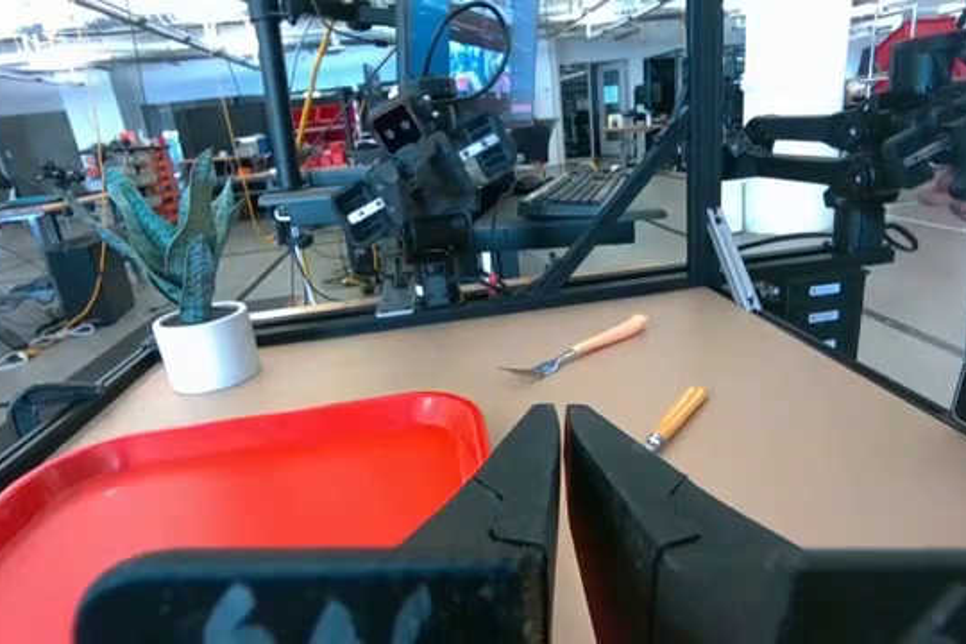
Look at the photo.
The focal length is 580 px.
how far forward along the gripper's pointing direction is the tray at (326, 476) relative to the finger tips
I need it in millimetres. Roughly 299 mm.
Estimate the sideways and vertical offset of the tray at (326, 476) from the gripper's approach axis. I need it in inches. 6.2 in left / 8.4 in down.
